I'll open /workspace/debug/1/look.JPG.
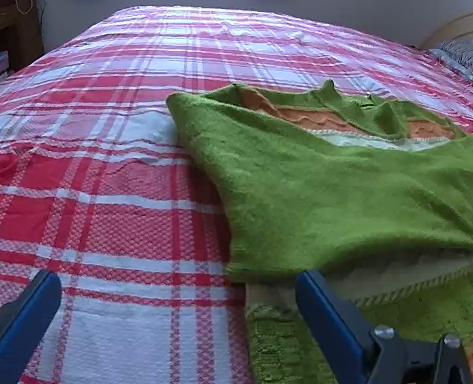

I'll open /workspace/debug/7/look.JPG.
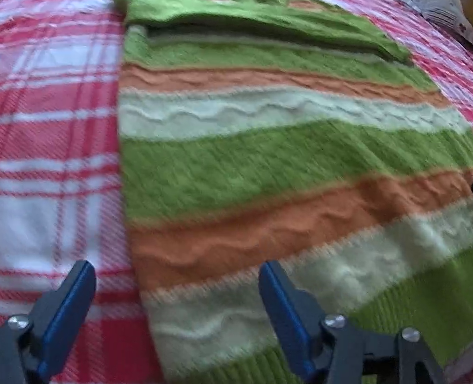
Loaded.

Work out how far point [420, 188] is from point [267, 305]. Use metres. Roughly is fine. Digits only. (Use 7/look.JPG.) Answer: 0.15
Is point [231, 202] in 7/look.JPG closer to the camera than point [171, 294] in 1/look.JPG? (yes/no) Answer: No
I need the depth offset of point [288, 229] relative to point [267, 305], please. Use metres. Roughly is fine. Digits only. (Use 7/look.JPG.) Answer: 0.03
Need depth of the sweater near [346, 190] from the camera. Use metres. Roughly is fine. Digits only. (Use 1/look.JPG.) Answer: 0.17
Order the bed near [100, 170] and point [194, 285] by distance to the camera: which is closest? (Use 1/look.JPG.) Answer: point [194, 285]
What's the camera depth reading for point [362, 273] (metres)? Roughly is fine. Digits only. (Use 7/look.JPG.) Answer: 0.14
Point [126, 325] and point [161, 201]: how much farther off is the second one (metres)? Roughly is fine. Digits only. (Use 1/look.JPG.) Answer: 0.05
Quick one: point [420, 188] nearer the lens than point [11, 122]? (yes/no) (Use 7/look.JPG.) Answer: No
